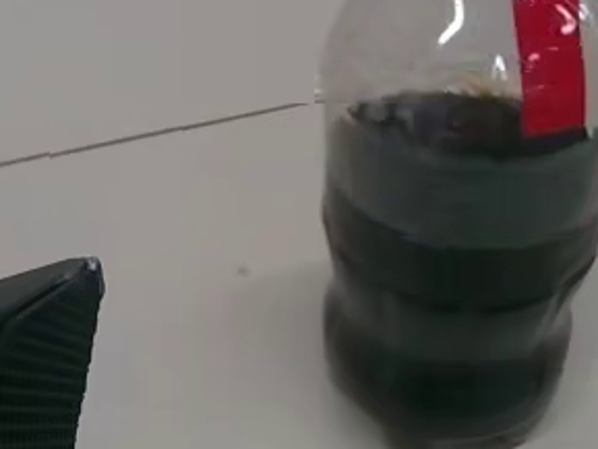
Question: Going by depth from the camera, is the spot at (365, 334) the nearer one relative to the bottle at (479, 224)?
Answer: Nope.

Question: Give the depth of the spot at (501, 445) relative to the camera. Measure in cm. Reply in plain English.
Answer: About 21.7 centimeters from the camera.

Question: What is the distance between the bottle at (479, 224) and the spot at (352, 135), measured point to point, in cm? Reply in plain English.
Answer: I get 3.0 centimeters.

